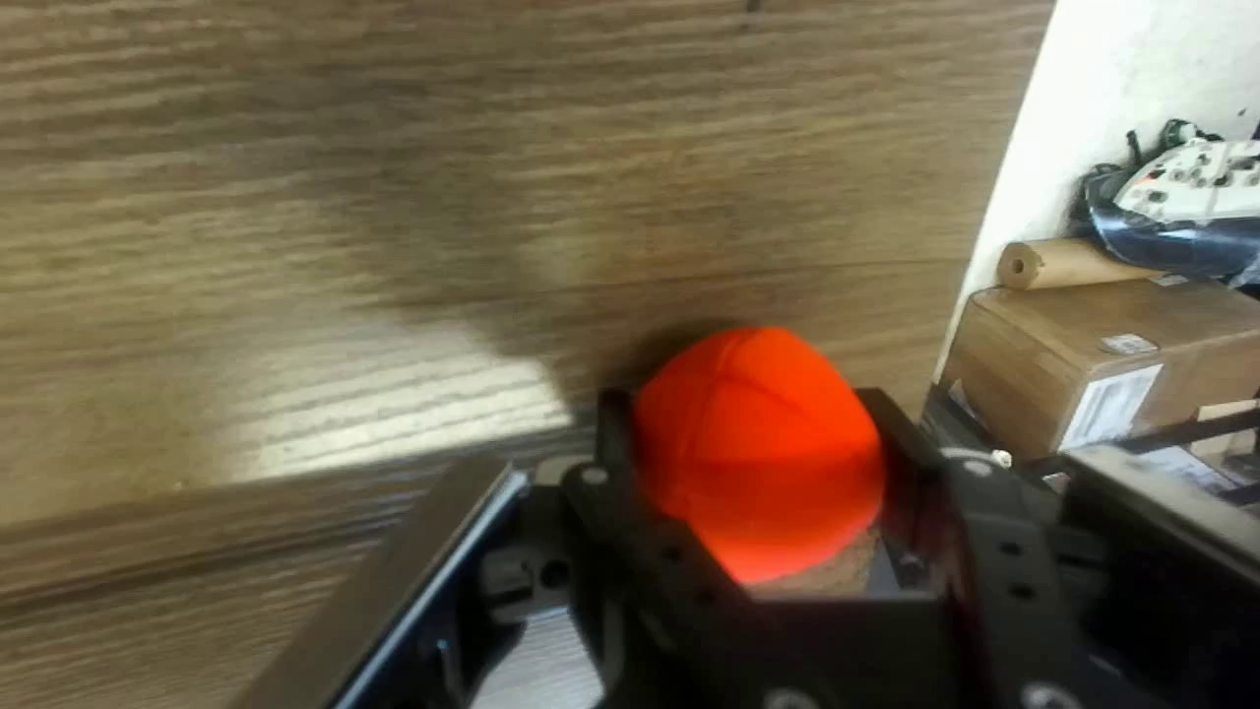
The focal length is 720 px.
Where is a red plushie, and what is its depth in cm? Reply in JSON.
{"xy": [763, 453], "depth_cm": 13.3}
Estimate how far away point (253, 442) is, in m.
0.143
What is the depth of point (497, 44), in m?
0.116
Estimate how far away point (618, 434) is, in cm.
13.9
